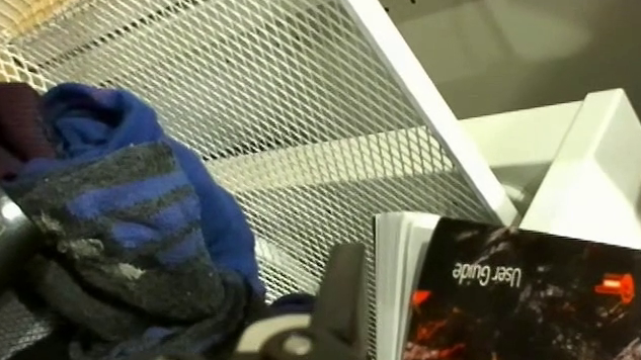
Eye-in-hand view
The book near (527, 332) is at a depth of 23 cm.
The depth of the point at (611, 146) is 29 cm.
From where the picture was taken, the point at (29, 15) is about 33 cm away.
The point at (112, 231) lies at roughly 27 cm from the camera.
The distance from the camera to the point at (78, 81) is 35 cm.
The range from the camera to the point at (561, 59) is 58 cm.
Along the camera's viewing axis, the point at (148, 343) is 29 cm out.
